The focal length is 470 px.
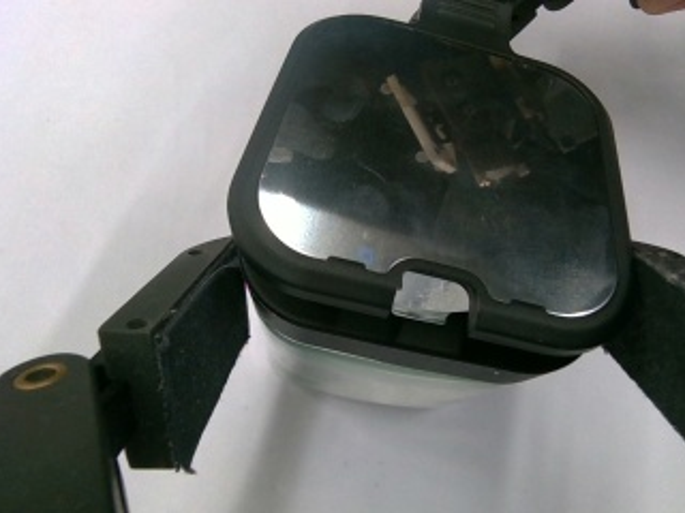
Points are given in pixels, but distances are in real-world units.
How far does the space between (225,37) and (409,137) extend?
0.545ft

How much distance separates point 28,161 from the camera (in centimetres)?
18.6

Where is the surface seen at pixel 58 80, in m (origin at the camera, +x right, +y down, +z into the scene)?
(-0.117, -0.073, 0.201)

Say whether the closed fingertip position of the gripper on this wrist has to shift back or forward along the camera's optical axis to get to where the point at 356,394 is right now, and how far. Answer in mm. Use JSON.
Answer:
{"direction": "forward", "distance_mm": 38}

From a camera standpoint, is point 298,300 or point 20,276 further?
point 20,276

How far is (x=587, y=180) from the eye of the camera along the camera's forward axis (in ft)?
0.280

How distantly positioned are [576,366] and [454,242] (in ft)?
0.409

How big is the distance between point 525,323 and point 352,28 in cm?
6.9

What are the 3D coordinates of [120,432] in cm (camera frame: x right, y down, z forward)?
(-3.2, 2.6, 7.0)

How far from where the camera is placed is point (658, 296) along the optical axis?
7.8 centimetres

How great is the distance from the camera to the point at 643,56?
23.6cm

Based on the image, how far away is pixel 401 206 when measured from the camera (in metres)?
0.080

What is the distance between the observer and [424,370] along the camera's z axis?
92 mm

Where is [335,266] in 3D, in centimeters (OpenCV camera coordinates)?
(-0.1, 0.2, 7.5)

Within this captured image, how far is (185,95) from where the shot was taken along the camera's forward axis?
8.00 inches

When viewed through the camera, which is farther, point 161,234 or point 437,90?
point 161,234

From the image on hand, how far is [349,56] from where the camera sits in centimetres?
9.4

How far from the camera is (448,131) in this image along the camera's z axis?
8.8 cm

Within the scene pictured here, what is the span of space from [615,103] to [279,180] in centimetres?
21.4

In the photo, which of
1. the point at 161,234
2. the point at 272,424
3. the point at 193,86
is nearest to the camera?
the point at 272,424

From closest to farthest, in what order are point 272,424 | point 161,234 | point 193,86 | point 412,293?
point 412,293
point 272,424
point 161,234
point 193,86

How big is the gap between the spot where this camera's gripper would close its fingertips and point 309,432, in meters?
0.077

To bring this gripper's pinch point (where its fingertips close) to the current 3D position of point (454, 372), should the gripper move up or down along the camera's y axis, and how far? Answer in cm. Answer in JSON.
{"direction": "down", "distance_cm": 2.1}

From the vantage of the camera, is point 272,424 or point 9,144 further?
point 9,144

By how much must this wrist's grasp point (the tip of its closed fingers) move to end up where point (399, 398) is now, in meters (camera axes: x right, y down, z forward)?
(0.000, 0.043, 0.034)

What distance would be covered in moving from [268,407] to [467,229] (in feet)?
0.348

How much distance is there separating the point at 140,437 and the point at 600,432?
6.21 inches
